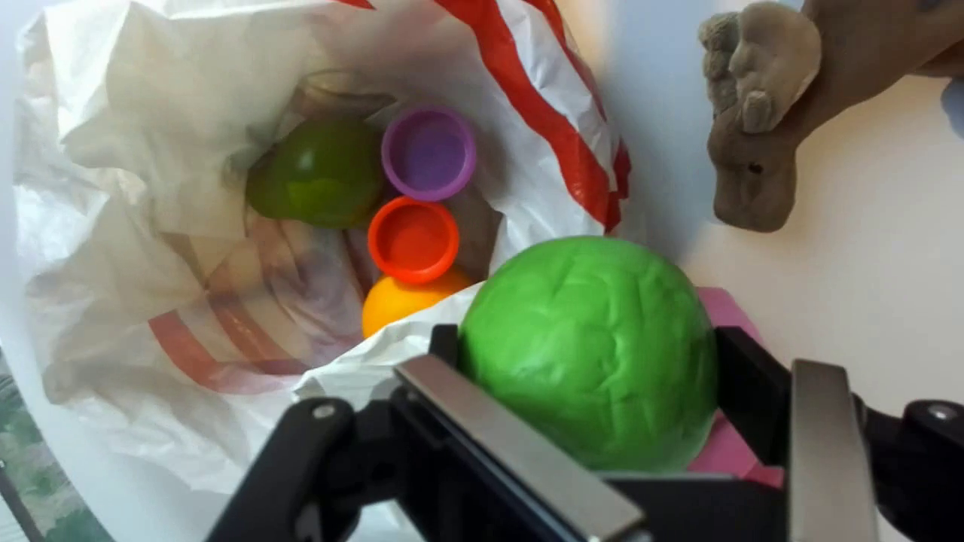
[request] Does the purple cup at (x=428, y=154) surpass 1 in in width? Write 1 for yes and 0 for no.
[reply] 1
[request] Judging from the image, how far is the red-orange cup at (x=413, y=241) from the open bag at (x=151, y=249)? A rough figure will do.
[reply] 6 in
[request] Looking at this photo, is the purple cup at (x=428, y=154) or the round green ball farther from where the picture was taken?
[reply] the purple cup
